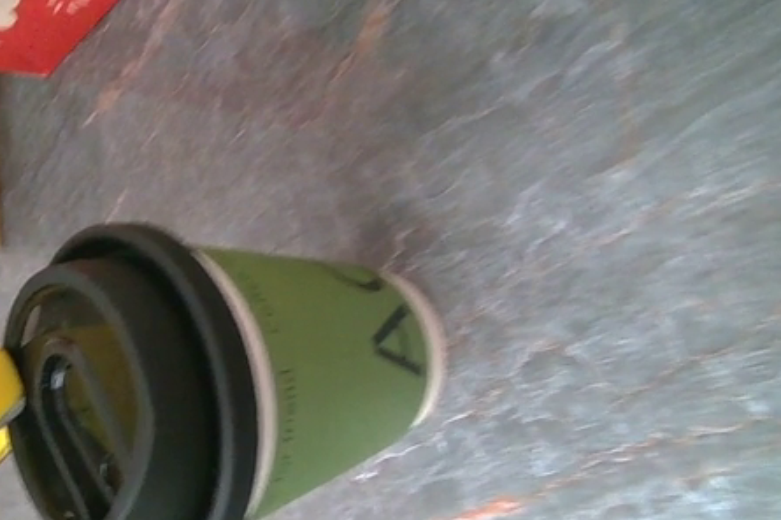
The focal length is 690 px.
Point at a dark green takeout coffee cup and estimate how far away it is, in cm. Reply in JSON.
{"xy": [207, 383], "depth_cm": 14.5}
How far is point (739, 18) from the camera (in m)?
0.167
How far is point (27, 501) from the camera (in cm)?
45.9
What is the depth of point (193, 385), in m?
0.144
